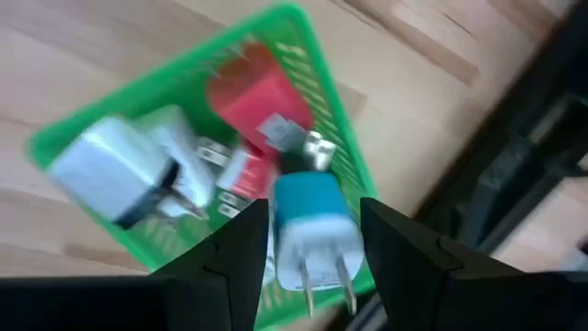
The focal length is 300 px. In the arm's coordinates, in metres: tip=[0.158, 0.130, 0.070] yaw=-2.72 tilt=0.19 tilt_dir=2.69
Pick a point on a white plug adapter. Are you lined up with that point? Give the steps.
White plug adapter: at (115, 171)
Spot straight below the gripper: (302, 155)
Error right in the picture ~ -0.072 m
Error up in the picture ~ 0.015 m (measured in the arm's xy plane; from this camera angle, the point appears below the landing spot)
Picture right, in the arm's axes = (cos(yaw), sin(yaw)) = (cos(-2.72), sin(-2.72)) = (-0.912, -0.409)
Picture up, in the arm's axes = (-sin(yaw), cos(yaw)) = (0.409, -0.912)
Move = error right * picture right + error up * picture up = -0.072 * (-0.912, -0.409) + 0.015 * (0.409, -0.912) = (0.072, 0.016) m
Target = tip + move = (0.158, 0.130) + (0.072, 0.016) = (0.230, 0.146) m
Distance to move = sqrt(0.072**2 + 0.016**2) = 0.074 m
Lined up (within 0.02 m)? 0.074 >= 0.02, so no
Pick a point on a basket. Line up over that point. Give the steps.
Basket: at (143, 240)
Spot straight below the gripper: (302, 155)
Error right in the picture ~ -0.077 m
Error up in the picture ~ -0.030 m
Picture right, in the arm's axes = (cos(yaw), sin(yaw)) = (cos(-2.72), sin(-2.72)) = (-0.912, -0.409)
Picture up, in the arm's axes = (-sin(yaw), cos(yaw)) = (0.409, -0.912)
Move = error right * picture right + error up * picture up = -0.077 * (-0.912, -0.409) + (-0.030) * (0.409, -0.912) = (0.058, 0.059) m
Target = tip + move = (0.158, 0.130) + (0.058, 0.059) = (0.216, 0.189) m
Distance to move = sqrt(0.058**2 + 0.059**2) = 0.083 m
Already lined up (within 0.02 m)? 0.083 >= 0.02, so no
